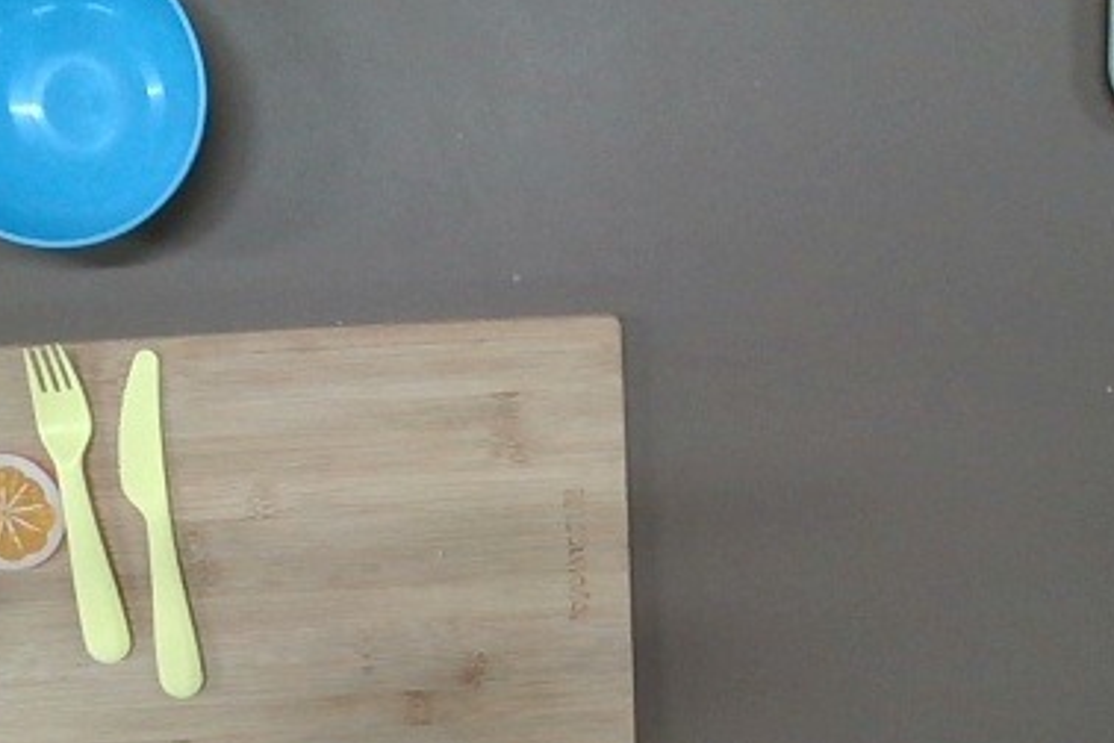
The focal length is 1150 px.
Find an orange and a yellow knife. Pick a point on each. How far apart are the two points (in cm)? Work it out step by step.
Orange: pixel (4, 502), depth ≈ 55.5 cm
Yellow knife: pixel (142, 428), depth ≈ 55.3 cm
Difference in the image plane ≈ 7.8 cm
Depth difference = 55.5 - 55.3 = 0.2 cm
Total distance = √(difference in the image plane² + depth difference²) = √(7.8² + 0.2²) = 7.8 cm
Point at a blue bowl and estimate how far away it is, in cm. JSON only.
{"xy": [42, 60], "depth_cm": 52.2}
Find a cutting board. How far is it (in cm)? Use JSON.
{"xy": [405, 499], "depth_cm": 56.6}
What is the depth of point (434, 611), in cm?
57.8
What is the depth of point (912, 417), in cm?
58.0
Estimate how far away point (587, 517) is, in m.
0.572
